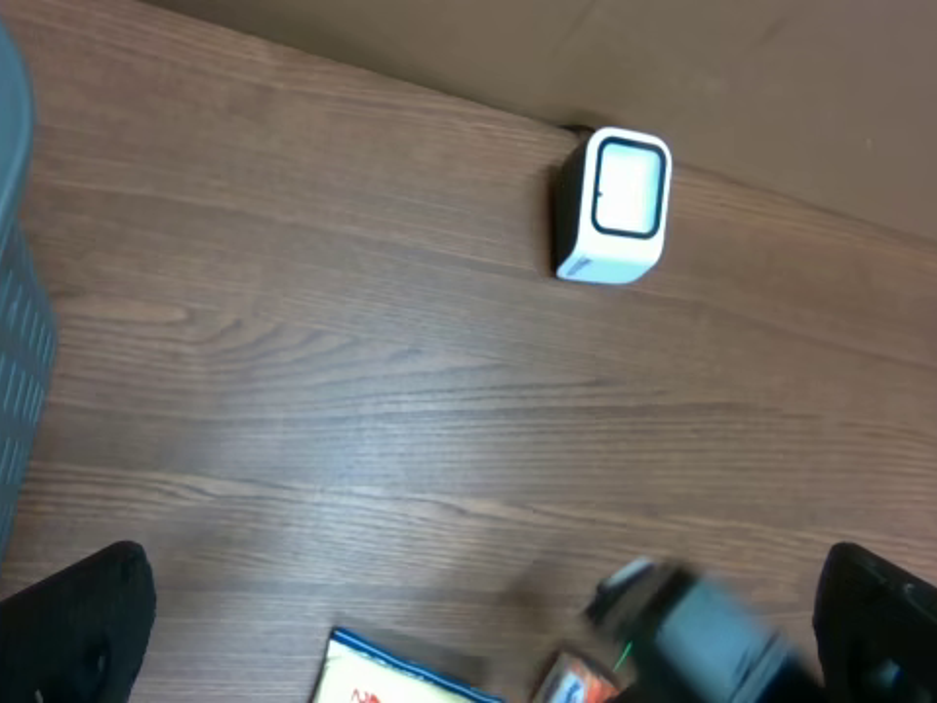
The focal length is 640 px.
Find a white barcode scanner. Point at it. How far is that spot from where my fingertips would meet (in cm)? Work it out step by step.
Where the fingertips would meet: at (467, 577), depth ≈ 9.5 cm
White barcode scanner: at (611, 196), depth ≈ 55.5 cm
Ahead = object depth - fingertip depth = 55.5 - 9.5 = 46.0 cm
Right of the fingertips ≈ 12.2 cm
Down from the fingertips ≈ -17.1 cm
Distance = √(ahead² + right² + down²) = √(46.0² + 12.2² + (-17.1)²) = 50.6 cm
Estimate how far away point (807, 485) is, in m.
0.674
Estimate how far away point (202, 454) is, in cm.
46.3
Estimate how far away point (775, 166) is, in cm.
69.6
